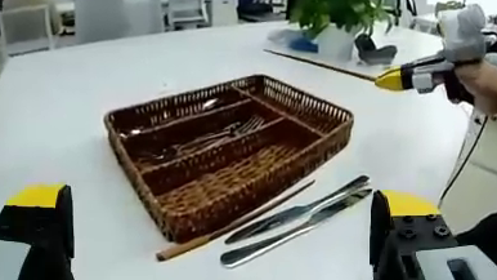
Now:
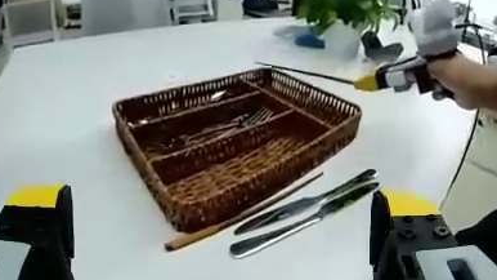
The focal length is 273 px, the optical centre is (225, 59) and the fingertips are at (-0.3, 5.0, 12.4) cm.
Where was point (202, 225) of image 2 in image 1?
[193, 235]
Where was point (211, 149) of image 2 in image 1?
[202, 158]
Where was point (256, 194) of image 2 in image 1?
[247, 203]
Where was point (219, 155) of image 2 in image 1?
[210, 164]
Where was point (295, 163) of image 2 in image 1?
[286, 171]
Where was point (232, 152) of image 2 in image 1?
[223, 162]
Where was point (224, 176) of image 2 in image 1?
[215, 185]
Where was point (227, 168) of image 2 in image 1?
[218, 177]
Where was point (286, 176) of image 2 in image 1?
[276, 185]
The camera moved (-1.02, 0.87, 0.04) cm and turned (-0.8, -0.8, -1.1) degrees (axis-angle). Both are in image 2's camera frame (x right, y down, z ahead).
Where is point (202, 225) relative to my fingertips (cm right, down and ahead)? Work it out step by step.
In image 1: (193, 235)
Lens distortion: too large to triangulate
Depth by eye ~ 25.2 cm
Right of the camera ~ -2.4 cm
Down from the camera ~ 17.7 cm
Offset = (right, down, depth) - fingertips = (-2.4, 17.7, 25.2) - (-0.3, 5.0, 12.4) = (-2.1, 12.7, 12.8) cm
Between the fingers? no
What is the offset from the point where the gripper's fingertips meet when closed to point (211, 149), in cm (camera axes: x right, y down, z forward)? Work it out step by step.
In image 1: (202, 158)
Lens distortion: small
Corrected for the turn = (202, 158) rotated by (0.8, 0.8, 1.1) degrees = (204, 153)
Parallax in x = 204 - 211 = -7 px, too small to triangulate
Depth by eye ~ 34.6 cm
Right of the camera ~ -1.7 cm
Down from the camera ~ 11.8 cm
Offset = (right, down, depth) - fingertips = (-1.7, 11.8, 34.6) - (-0.3, 5.0, 12.4) = (-1.4, 6.8, 22.2) cm
Between the fingers? no
